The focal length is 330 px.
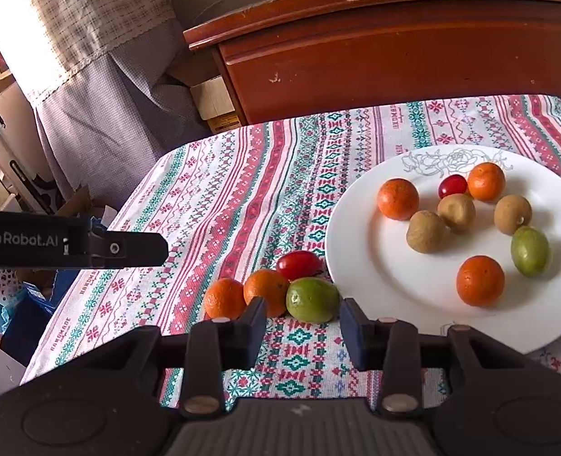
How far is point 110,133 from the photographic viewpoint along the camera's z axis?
0.564m

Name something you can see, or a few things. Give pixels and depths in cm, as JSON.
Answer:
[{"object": "patterned tablecloth", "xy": [232, 175], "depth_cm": 38.2}, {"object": "green fruit", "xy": [312, 300], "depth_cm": 19.6}, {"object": "white plate", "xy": [359, 248], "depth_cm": 23.0}]

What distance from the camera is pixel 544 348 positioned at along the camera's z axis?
137 mm

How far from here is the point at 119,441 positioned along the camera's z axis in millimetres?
44

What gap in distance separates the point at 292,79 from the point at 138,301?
0.302 meters

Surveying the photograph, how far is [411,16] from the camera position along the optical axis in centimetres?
28.7

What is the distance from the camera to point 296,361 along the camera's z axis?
19.3cm

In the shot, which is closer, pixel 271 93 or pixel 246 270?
pixel 246 270

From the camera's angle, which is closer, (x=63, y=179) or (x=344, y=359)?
(x=344, y=359)

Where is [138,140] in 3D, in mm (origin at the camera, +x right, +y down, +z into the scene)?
(-262, -160, 567)

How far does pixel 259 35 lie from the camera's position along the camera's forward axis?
0.352m

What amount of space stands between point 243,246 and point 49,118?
55.1 cm

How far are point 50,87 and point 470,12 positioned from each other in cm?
67.7

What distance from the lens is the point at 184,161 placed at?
0.443 meters

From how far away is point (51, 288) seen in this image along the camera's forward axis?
0.524 meters

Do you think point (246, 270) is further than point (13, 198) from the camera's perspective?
No

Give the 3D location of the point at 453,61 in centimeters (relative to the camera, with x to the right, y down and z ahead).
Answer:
(19.0, -18.6, 30.7)

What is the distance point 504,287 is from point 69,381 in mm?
214
